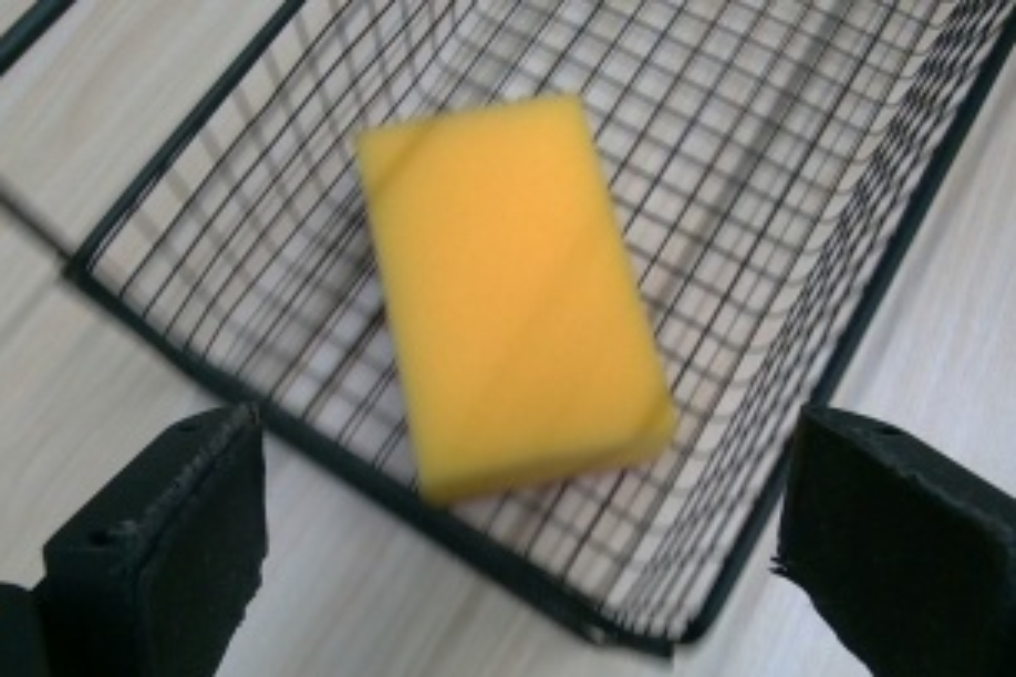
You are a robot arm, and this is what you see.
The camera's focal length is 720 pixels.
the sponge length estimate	0.109 m.
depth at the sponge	0.191 m.
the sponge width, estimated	0.067 m.
